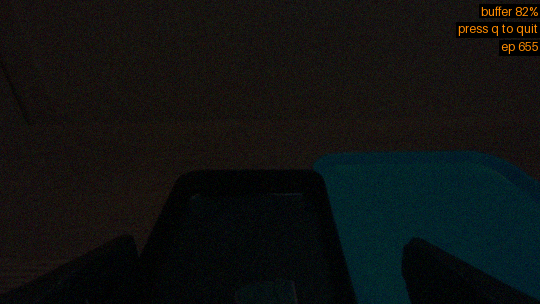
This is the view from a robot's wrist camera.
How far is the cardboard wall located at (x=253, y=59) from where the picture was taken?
21.6 inches

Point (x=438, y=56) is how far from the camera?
22.0 inches

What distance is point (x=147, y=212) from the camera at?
13.8 inches

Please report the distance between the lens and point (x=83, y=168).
17.5 inches

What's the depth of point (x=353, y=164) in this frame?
17.3 inches

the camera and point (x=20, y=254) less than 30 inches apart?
yep

